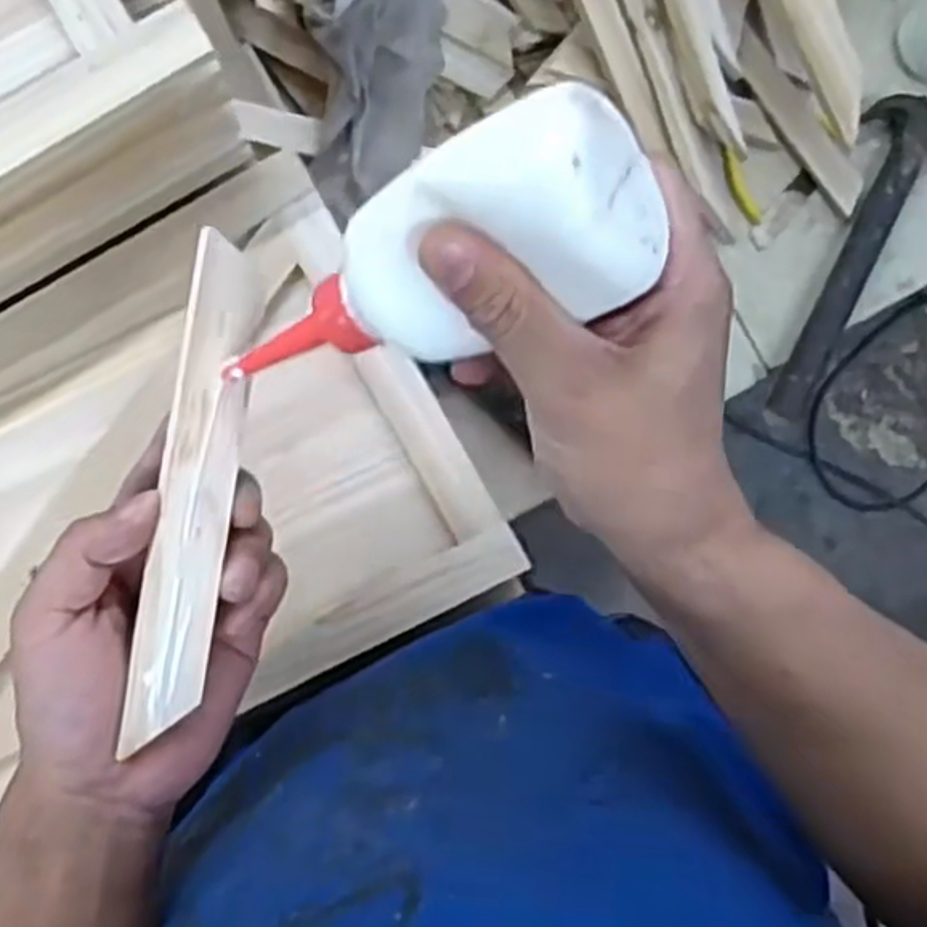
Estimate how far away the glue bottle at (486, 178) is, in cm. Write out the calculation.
Edges: (231, 375), (641, 147)
True span: about 15.6 cm
Span in pixels = sqrt((641 - 231)^2 + (375 - 147)^2) = 469 px
Focal length: about 980 px
Depth = focal length * true span / span in pixels = 980 * 15.6 / 469 = 32.6 cm
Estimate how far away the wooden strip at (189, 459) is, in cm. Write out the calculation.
Edges: (222, 234), (141, 752)
True span: about 20.0 cm
Span in pixels = sqrt((222 - 141)^2 + (752 - 234)^2) = 524 px
Depth = focal length * true span / span in pixels = 980 * 20.0 / 524 = 37.4 cm
